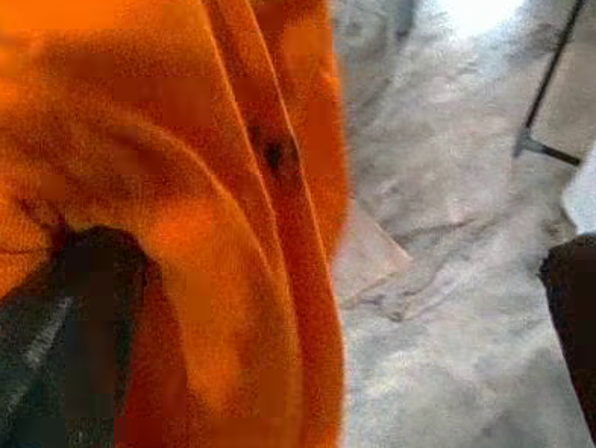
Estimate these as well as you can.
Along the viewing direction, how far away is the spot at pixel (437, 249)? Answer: 1146 millimetres
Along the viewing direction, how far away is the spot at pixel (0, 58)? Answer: 84 millimetres
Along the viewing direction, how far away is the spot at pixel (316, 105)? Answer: 140 millimetres
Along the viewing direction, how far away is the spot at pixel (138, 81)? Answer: 85 millimetres
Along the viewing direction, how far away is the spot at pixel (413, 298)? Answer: 1070 millimetres
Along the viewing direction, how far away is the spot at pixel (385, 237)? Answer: 1167 millimetres
